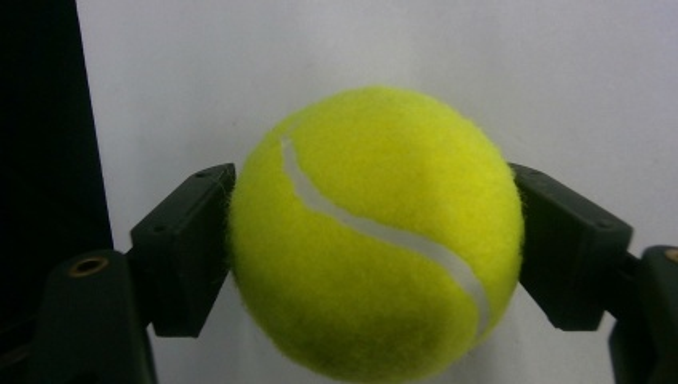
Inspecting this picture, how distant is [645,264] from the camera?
6.4 centimetres

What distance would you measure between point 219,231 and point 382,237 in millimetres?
43

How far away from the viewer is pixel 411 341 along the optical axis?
63mm

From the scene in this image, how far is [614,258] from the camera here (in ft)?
0.229

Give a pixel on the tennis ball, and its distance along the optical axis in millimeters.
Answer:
(373,234), 64 millimeters

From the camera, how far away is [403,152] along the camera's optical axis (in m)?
0.068

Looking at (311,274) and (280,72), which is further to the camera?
(280,72)

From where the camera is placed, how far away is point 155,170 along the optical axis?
0.124 m

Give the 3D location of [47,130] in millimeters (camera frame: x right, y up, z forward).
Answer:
(-109, 23, 129)

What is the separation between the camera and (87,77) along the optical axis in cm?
12.9

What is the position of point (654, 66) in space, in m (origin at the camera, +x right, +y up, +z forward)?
(0.105, 0.042, 0.115)

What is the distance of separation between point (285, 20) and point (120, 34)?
0.062 meters

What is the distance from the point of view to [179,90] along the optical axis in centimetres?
12.5

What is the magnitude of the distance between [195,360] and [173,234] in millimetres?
77

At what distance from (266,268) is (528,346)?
0.095 metres

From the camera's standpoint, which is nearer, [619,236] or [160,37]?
[619,236]

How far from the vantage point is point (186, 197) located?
0.081 metres
